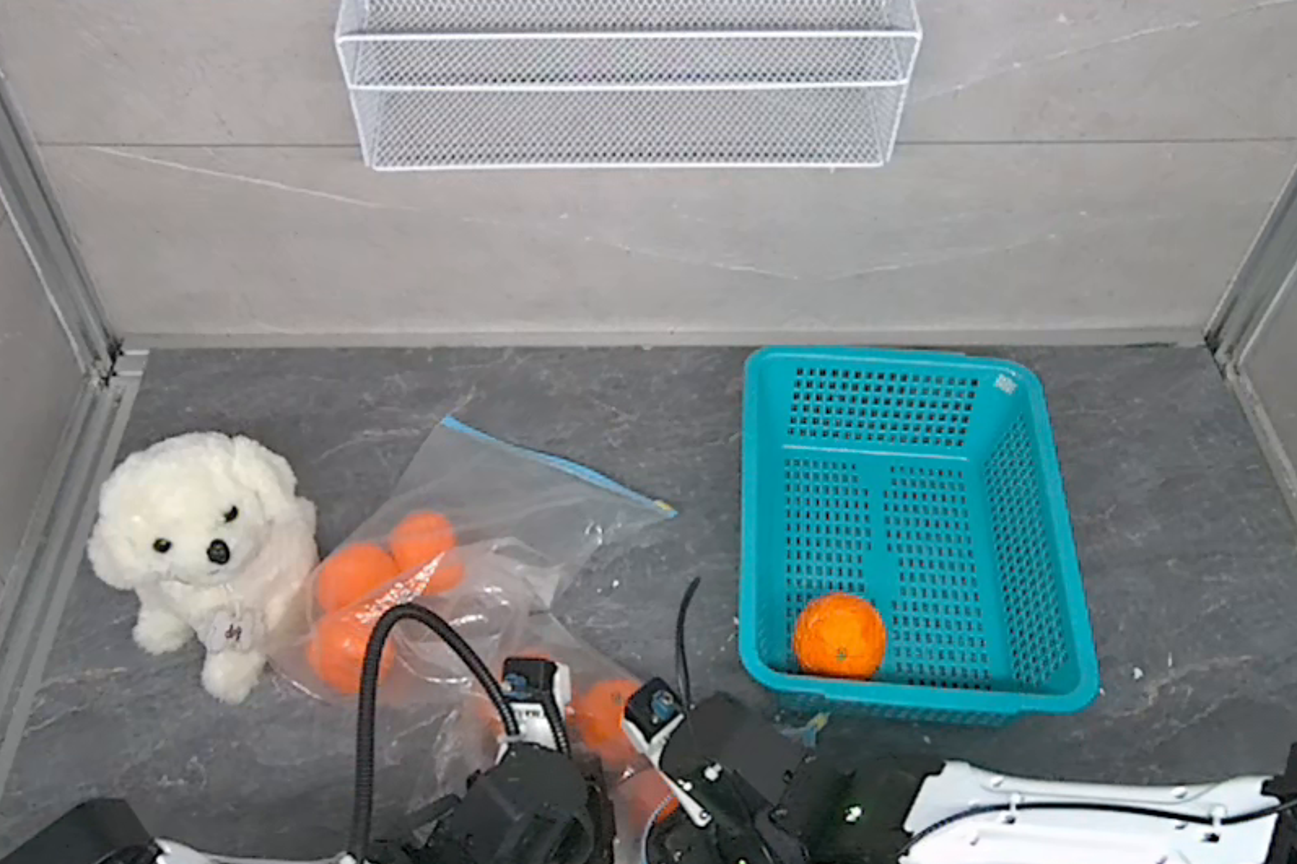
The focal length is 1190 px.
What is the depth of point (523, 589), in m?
0.925
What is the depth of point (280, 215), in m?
1.147
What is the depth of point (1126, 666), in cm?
99.1
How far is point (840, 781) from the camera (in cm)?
68.5
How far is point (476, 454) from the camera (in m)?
1.120
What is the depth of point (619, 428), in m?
1.162
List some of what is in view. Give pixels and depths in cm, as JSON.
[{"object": "white plush dog toy", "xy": [215, 536], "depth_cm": 86.2}, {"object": "orange six", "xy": [415, 537], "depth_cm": 100.5}]
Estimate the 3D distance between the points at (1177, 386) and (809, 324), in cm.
37.3
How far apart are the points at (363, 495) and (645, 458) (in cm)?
26.7
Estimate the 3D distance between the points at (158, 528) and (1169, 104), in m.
0.925
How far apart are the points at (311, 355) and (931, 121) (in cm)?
65.0
